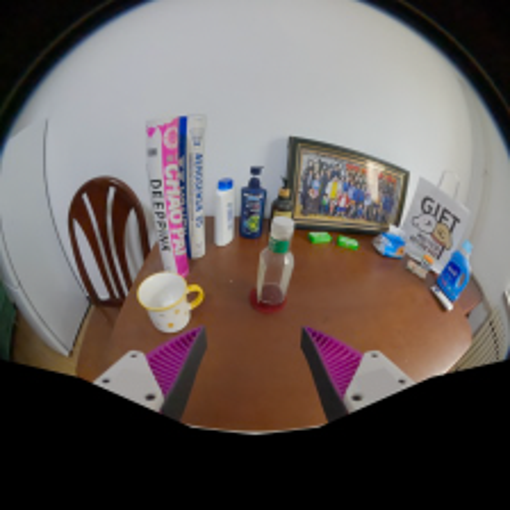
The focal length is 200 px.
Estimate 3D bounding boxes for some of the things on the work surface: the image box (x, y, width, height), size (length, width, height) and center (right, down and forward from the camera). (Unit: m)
- white mug: [137, 271, 68, 61]; [0.109, 0.106, 0.091]; [-0.172, 0.097, 0.368] m

